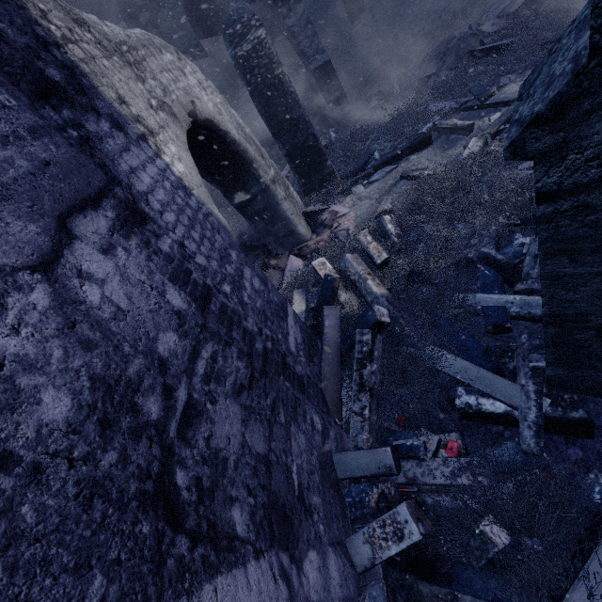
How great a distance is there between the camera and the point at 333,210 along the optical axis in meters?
6.23

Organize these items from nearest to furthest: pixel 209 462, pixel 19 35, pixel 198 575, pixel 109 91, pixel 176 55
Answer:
pixel 198 575 → pixel 209 462 → pixel 19 35 → pixel 109 91 → pixel 176 55

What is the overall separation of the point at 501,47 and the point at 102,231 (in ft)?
30.3

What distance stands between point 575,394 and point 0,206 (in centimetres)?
350

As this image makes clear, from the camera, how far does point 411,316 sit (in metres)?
3.41

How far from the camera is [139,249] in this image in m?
1.72

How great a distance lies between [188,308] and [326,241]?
13.0ft

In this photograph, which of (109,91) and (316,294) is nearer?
(109,91)

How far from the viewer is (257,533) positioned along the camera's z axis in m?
1.50

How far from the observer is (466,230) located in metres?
3.71

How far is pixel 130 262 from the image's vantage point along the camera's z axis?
161 centimetres

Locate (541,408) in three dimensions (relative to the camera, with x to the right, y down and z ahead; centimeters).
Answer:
(180, 81, 226)

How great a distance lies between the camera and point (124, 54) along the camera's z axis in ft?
9.18

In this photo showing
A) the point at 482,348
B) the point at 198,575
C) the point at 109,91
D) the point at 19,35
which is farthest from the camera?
the point at 482,348

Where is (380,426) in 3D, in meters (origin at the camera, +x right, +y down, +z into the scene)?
(0.81, 1.27, 3.05)

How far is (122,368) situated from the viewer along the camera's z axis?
128cm

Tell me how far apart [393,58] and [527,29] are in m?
4.44

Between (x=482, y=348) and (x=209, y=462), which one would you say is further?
(x=482, y=348)

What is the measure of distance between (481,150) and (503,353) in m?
3.50

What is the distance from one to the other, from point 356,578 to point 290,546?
2.20 feet

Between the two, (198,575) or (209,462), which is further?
(209,462)

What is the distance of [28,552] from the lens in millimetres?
777

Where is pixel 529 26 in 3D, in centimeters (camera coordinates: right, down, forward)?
(508, -610, 670)
